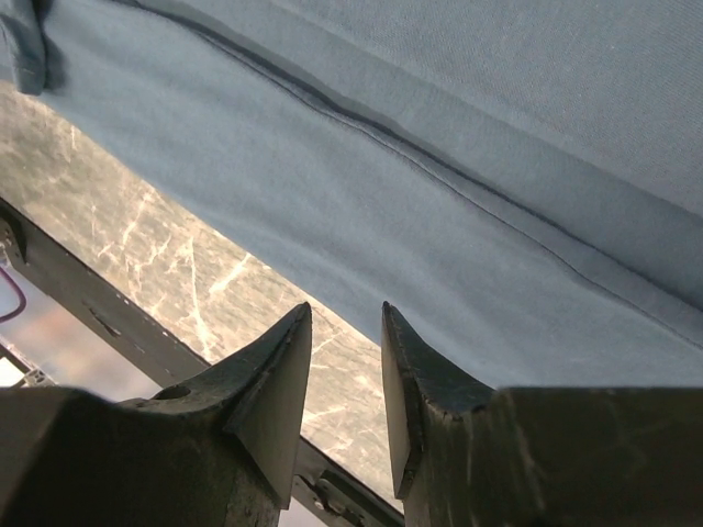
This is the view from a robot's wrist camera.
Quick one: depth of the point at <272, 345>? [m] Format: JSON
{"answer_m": 0.105}

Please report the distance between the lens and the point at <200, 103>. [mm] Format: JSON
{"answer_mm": 225}

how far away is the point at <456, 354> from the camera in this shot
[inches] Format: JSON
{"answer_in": 9.0}

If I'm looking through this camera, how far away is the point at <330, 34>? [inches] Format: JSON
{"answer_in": 6.7}

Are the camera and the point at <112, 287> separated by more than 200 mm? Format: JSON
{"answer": true}

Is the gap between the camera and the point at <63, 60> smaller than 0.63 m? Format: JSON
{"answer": true}

